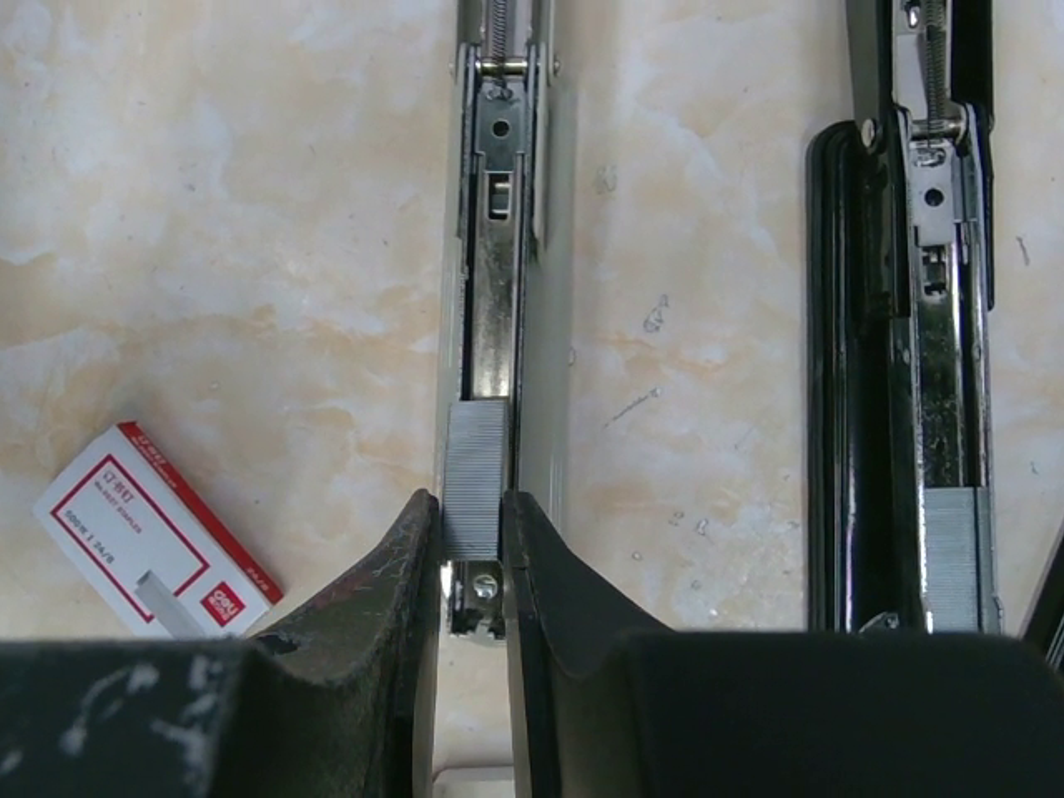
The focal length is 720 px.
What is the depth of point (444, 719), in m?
0.205
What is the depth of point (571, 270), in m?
0.192
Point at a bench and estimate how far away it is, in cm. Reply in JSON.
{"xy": [44, 216], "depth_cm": 21.2}
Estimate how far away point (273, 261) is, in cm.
20.3
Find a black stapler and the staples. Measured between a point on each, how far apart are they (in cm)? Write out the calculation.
Black stapler: at (905, 331), depth: about 15.8 cm
Staples: at (474, 451), depth: about 15.4 cm
Difference in the image plane: about 9.9 cm
Depth difference = 15.8 - 15.4 = 0.4 cm
Distance = sqrt(difference in the image plane^2 + depth difference^2) = sqrt(9.9^2 + 0.4^2) = 9.9 cm
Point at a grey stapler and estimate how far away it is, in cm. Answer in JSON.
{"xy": [506, 216], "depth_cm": 16.6}
